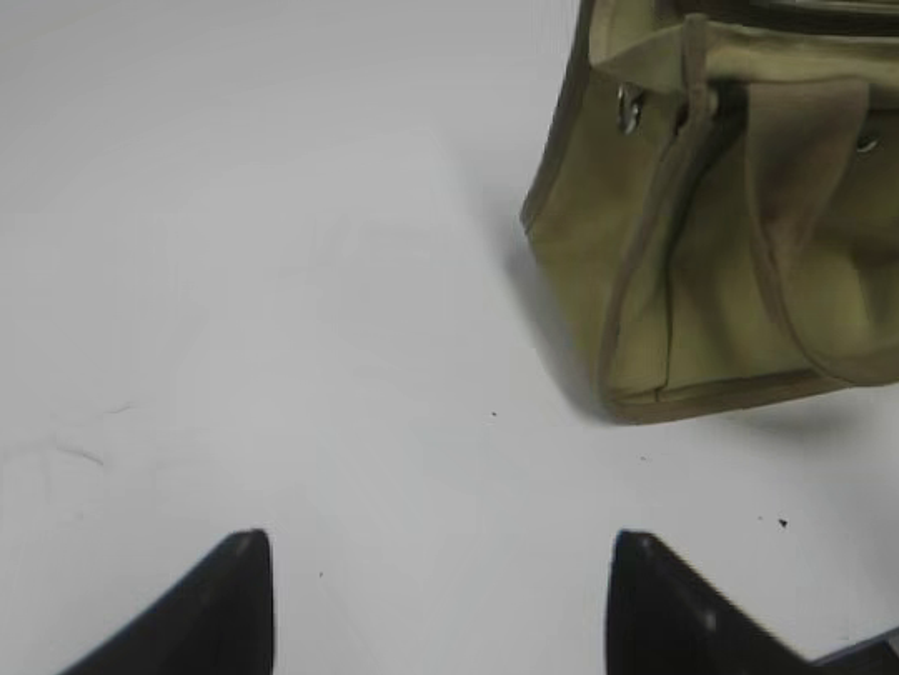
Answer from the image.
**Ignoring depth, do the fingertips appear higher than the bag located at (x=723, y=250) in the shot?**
no

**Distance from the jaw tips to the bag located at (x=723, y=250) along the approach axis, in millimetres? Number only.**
250

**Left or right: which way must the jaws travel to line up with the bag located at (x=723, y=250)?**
right

